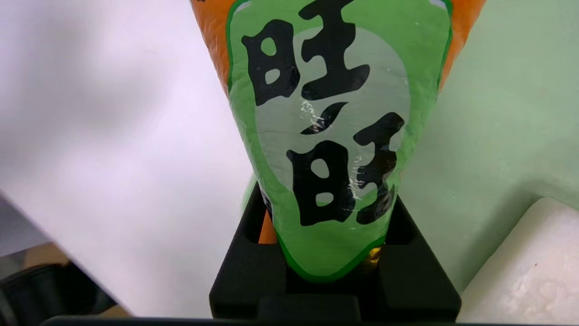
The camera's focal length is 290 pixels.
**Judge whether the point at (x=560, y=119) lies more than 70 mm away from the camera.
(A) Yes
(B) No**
A

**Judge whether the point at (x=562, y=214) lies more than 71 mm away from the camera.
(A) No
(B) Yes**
B

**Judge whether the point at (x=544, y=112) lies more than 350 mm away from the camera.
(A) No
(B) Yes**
A

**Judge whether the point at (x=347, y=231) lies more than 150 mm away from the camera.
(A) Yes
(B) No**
B

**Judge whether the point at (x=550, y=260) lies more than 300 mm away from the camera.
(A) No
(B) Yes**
A

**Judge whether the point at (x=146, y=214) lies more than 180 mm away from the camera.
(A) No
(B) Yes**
B

